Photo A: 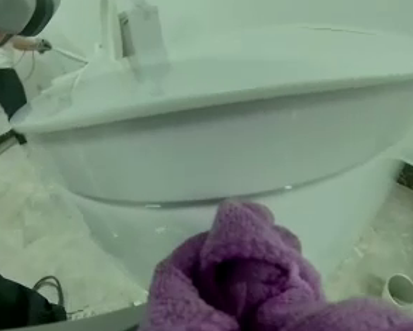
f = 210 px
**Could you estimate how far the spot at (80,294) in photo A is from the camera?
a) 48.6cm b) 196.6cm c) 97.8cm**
a)

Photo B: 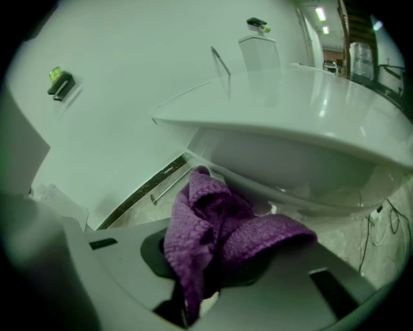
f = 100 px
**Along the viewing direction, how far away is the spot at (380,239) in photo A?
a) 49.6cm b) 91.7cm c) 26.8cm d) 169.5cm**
a)

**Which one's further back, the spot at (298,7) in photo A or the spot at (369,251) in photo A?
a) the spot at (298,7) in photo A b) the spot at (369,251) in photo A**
a)

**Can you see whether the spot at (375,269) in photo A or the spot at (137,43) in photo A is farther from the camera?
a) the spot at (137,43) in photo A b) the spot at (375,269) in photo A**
a)

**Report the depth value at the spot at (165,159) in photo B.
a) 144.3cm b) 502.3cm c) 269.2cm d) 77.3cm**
d)

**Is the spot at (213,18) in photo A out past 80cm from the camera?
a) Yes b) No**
a)

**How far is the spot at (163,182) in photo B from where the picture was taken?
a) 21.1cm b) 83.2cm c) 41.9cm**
b)

